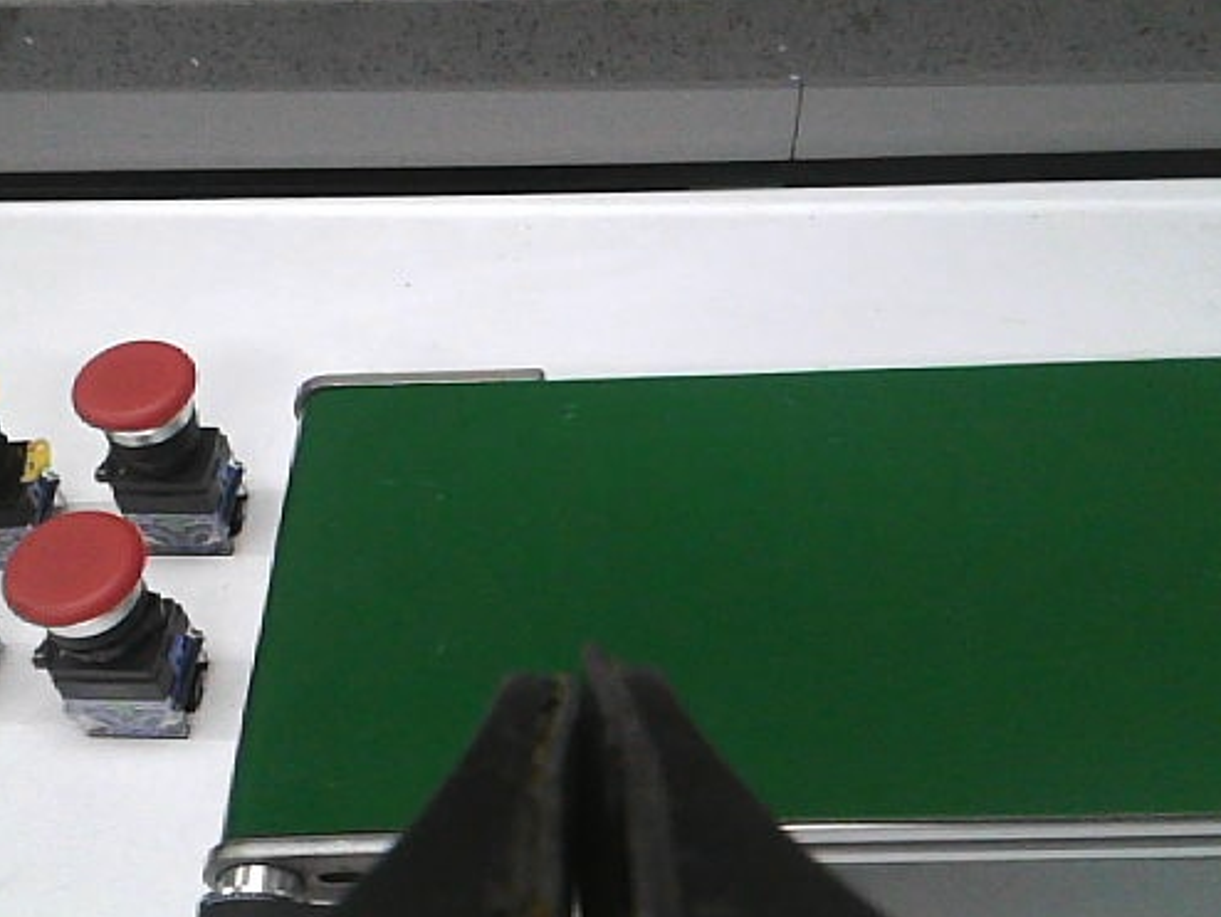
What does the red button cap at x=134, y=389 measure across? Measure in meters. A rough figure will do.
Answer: The span of the red button cap at x=134, y=389 from edge to edge is 0.04m.
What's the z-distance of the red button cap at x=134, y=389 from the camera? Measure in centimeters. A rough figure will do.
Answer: In camera coordinates, the red button cap at x=134, y=389 has a depth of 38cm.
